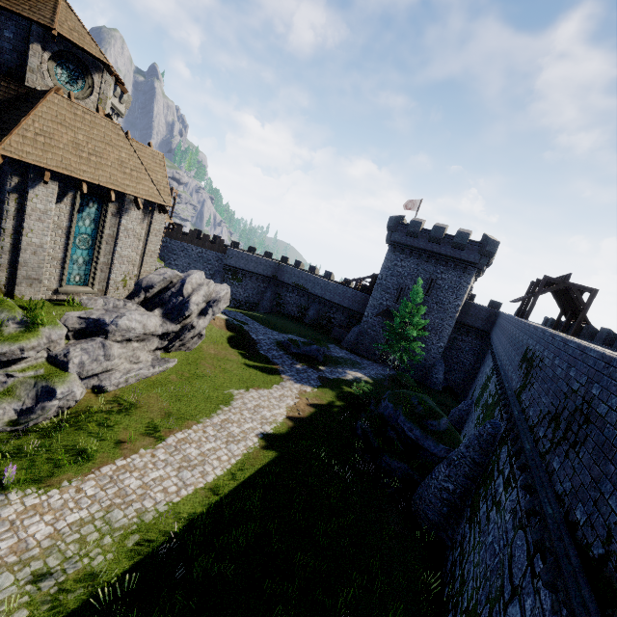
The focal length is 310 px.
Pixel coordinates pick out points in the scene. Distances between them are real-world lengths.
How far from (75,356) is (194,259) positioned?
34.4 metres

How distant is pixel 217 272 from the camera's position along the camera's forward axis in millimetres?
46812

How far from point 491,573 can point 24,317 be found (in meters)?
18.1

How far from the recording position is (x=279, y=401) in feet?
68.1

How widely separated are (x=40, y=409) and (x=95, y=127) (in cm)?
1304

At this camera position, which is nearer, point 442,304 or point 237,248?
point 442,304

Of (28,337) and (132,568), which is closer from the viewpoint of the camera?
(132,568)

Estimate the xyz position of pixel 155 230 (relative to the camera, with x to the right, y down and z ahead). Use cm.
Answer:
(-1042, -529, 2105)

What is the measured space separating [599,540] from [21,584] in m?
12.3

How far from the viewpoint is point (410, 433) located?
1778cm

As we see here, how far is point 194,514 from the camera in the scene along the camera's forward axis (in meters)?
11.2

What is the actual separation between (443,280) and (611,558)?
3360 cm

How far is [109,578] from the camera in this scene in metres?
8.53

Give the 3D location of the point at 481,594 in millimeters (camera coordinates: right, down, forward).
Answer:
(4354, 7192, 7762)

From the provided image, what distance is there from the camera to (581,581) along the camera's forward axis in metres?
3.53

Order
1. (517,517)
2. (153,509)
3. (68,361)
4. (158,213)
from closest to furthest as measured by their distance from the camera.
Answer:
(517,517) → (153,509) → (68,361) → (158,213)

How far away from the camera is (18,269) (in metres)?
13.3

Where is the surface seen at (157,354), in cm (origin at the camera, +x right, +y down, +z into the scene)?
(-920, 279, 1881)

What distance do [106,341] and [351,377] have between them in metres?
20.4

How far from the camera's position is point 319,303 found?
4566 centimetres

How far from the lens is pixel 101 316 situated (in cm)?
1504

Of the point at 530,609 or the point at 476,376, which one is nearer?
the point at 530,609

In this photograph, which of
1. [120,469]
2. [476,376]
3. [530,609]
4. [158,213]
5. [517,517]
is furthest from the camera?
[476,376]
